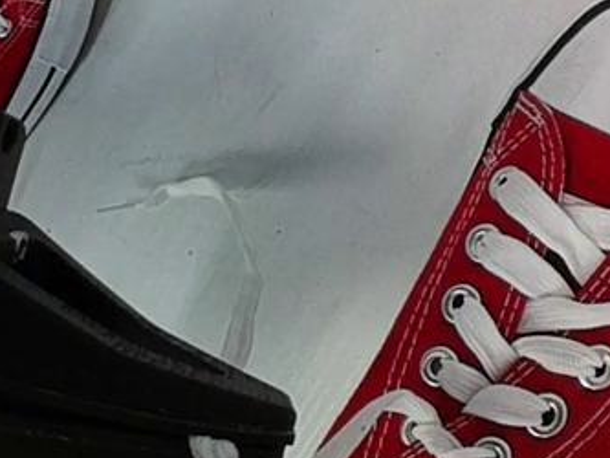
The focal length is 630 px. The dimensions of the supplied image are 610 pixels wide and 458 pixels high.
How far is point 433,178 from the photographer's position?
213 mm

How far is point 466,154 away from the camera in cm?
20.9

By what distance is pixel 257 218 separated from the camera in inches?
9.61

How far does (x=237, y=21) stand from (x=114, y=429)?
0.715ft

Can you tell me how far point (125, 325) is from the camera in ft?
0.40

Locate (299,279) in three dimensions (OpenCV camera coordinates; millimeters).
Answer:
(-2, 18, 229)

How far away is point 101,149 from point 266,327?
132mm

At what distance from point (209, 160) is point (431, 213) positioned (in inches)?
3.94

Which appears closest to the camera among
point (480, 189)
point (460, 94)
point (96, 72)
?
point (480, 189)

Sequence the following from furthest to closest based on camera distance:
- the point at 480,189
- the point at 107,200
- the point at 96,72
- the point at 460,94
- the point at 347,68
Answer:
the point at 96,72 → the point at 107,200 → the point at 347,68 → the point at 460,94 → the point at 480,189

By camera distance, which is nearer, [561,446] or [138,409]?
[138,409]

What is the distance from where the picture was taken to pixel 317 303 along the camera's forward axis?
0.732 feet

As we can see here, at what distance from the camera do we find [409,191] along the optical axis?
0.709ft

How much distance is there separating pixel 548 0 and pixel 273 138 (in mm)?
118

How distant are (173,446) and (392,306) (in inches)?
4.75

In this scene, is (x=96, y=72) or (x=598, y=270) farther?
(x=96, y=72)

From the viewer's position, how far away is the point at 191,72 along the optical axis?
280 millimetres

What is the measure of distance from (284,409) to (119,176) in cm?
20.1

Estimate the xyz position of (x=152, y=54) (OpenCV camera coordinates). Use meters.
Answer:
(-0.074, -0.086, 0.296)

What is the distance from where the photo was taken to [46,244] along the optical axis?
0.13m

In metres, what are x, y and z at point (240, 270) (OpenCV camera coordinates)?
(-0.025, 0.016, 0.242)

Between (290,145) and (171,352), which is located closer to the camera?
(171,352)

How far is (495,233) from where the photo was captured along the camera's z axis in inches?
5.91
